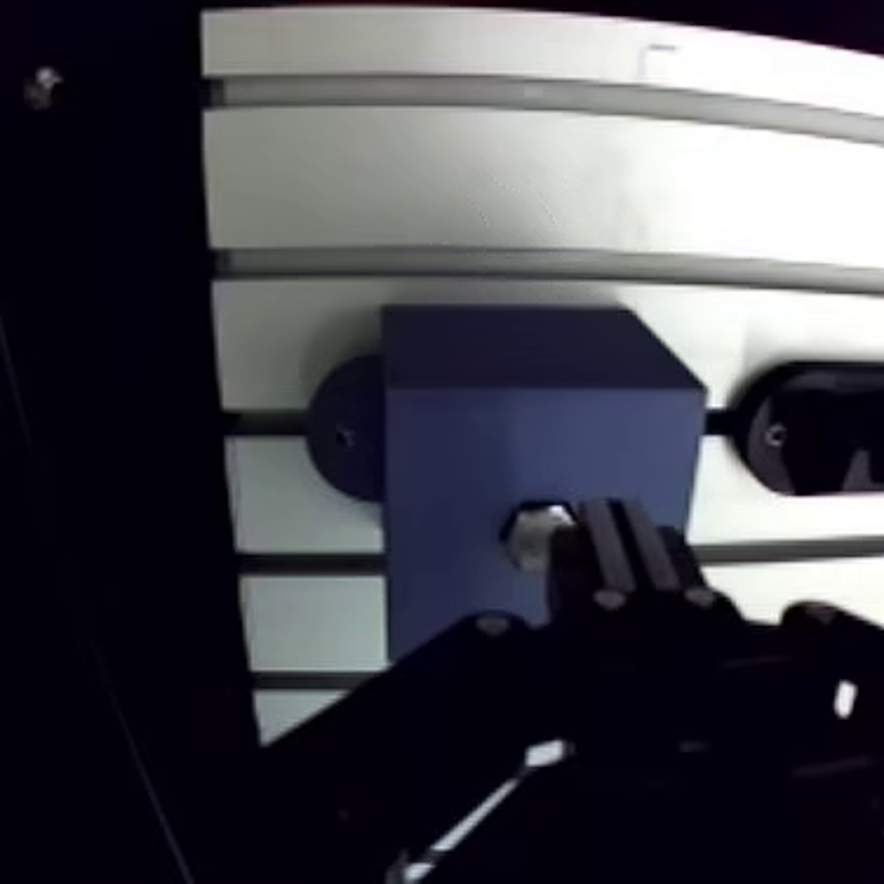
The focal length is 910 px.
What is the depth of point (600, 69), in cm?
23.8
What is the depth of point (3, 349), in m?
0.25
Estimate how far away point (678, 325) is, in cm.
27.2
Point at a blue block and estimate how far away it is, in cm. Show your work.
Position in the image: (544, 403)
Edge pixels: (386, 481), (692, 481)
Size in pixels = 692 − 386 = 306 px
True size ≈ 7.3 cm
Depth = focal length × true size / size in pixels = 910 × 7.3 / 306 = 21.7 cm
